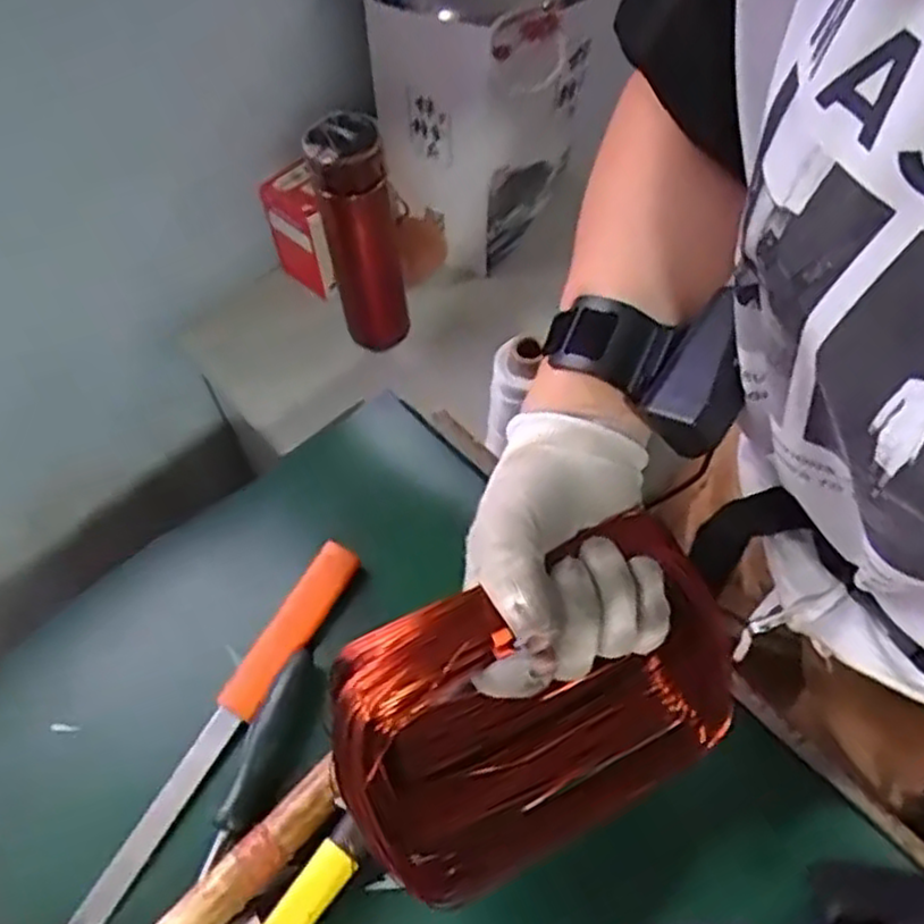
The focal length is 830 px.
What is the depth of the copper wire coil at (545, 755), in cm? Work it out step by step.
Edges: (345, 803), (721, 614)
Physical size ~ 18.7 cm
Size in pixels = sqrt((721 - 345)**2 + (803 - 614)**2) = 421 px
Depth = focal length * physical size / size in pixels = 830 * 18.7 / 421 = 36.9 cm
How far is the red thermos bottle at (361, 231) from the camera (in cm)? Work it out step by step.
Edges: (335, 111), (393, 347)
Physical size ~ 22.3 cm
Size in pixels = sqrt((393 - 335)**2 + (347 - 111)**2) = 243 px
Depth = focal length * physical size / size in pixels = 830 * 22.3 / 243 = 76.2 cm
